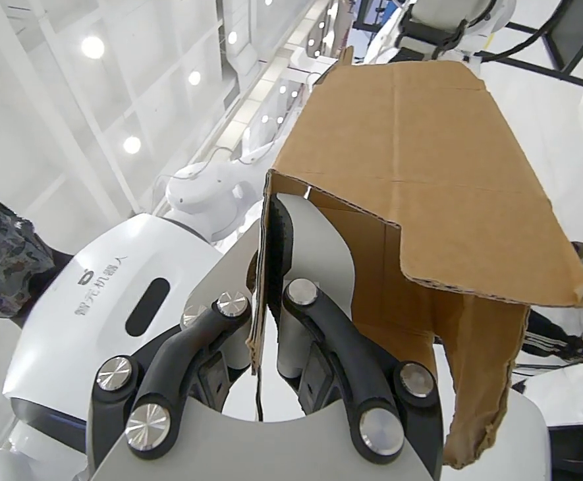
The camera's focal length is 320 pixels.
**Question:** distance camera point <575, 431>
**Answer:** Close to 692 mm.

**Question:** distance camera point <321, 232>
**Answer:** Close to 108 mm.

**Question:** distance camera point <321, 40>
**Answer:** Close to 5643 mm.

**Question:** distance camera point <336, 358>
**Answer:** Close to 75 mm.

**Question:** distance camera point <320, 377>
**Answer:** Close to 82 mm.

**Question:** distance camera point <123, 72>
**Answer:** Close to 3342 mm.

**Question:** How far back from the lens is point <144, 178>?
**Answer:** Roughly 4277 mm.

